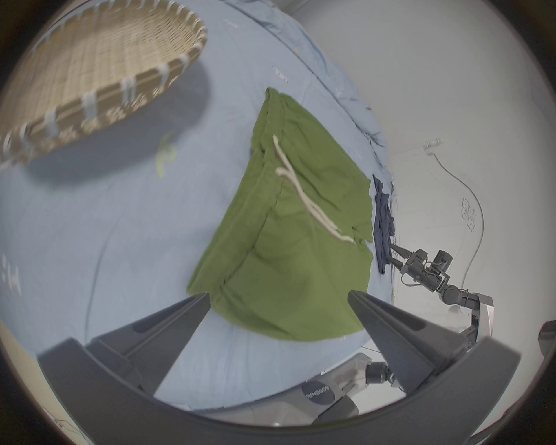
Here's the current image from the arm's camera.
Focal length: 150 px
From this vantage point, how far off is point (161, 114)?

~11.8 cm

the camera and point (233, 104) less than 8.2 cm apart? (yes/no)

no

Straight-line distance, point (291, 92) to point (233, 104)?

~19.3 cm

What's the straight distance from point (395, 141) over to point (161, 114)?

~178.3 cm

